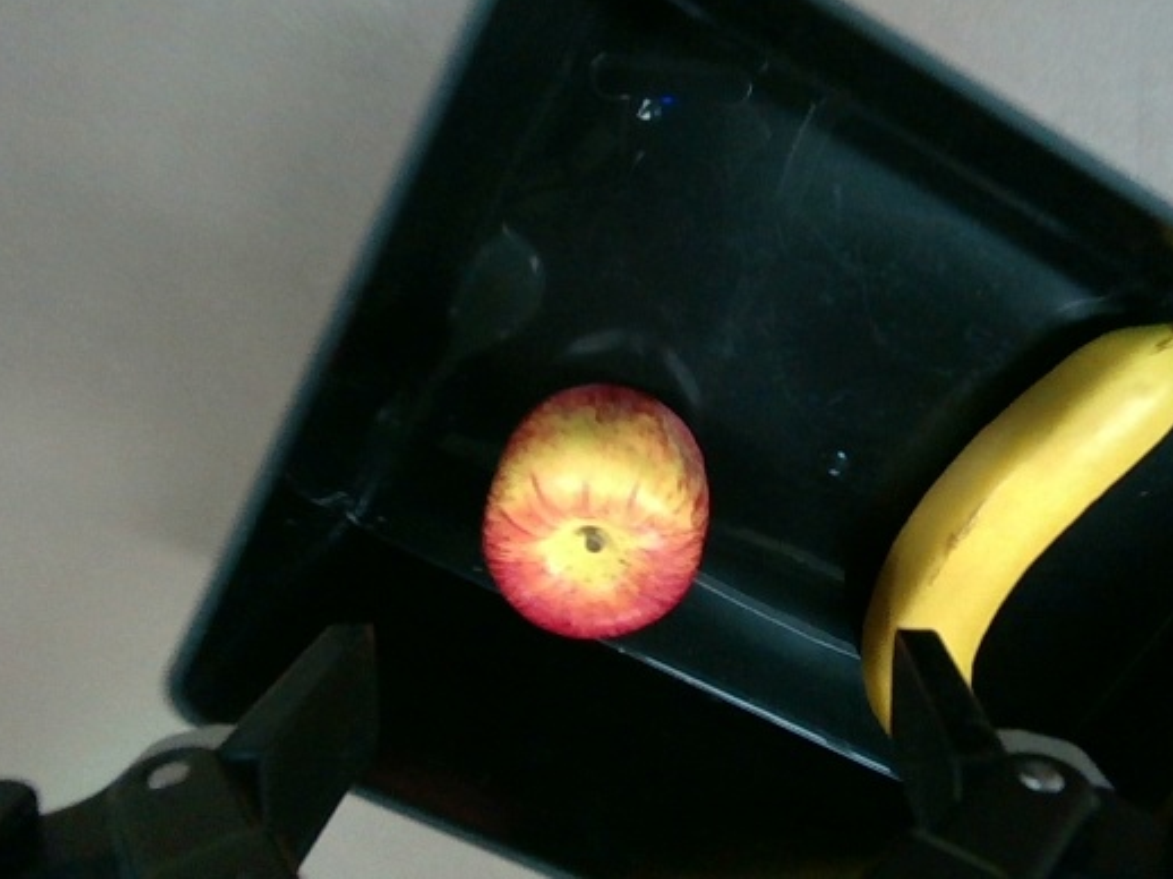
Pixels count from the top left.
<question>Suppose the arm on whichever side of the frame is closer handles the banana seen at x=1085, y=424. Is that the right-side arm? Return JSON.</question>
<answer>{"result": "yes"}</answer>
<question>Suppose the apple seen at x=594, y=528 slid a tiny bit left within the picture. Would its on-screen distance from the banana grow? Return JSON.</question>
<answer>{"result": "yes"}</answer>
